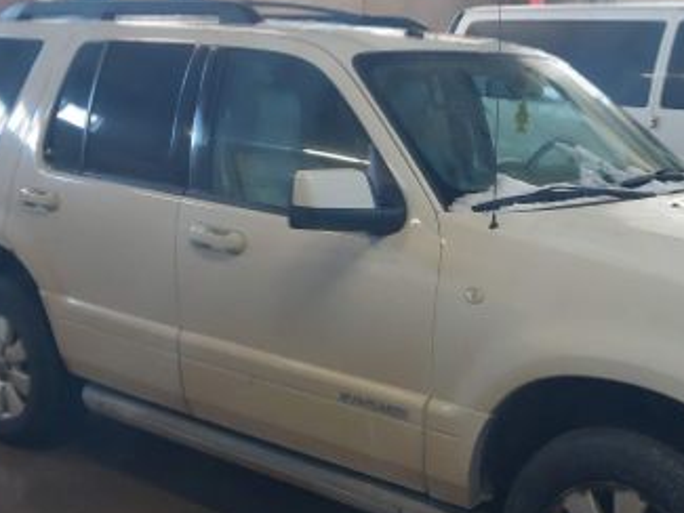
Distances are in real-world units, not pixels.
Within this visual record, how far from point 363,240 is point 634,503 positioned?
108 centimetres

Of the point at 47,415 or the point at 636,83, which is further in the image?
the point at 636,83

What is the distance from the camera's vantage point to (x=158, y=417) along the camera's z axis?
3.86 metres

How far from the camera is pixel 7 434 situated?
177 inches

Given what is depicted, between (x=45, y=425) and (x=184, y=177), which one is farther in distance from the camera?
(x=45, y=425)

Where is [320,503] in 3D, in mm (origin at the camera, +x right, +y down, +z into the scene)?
(-80, 927, 3973)

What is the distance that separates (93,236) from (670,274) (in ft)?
7.15

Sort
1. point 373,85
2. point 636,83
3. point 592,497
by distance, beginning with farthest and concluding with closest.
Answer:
point 636,83 → point 373,85 → point 592,497

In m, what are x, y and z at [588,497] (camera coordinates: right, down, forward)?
(0.63, 0.62, 2.65)

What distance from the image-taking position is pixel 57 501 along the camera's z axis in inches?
159

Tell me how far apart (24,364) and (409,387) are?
1952mm

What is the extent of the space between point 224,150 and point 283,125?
24 centimetres

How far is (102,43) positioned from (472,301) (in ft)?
6.41

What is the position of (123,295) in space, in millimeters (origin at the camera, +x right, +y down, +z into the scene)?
(-762, 142, 3861)

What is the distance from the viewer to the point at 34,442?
4467 mm

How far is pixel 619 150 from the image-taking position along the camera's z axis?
364cm

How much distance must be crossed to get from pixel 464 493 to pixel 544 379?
1.55ft

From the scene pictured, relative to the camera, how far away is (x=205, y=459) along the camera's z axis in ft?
14.5

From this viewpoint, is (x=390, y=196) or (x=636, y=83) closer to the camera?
(x=390, y=196)

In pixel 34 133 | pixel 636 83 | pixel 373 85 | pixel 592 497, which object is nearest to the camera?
pixel 592 497

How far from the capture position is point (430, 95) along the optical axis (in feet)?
11.0

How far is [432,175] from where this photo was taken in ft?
10.0

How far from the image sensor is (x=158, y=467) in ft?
14.3
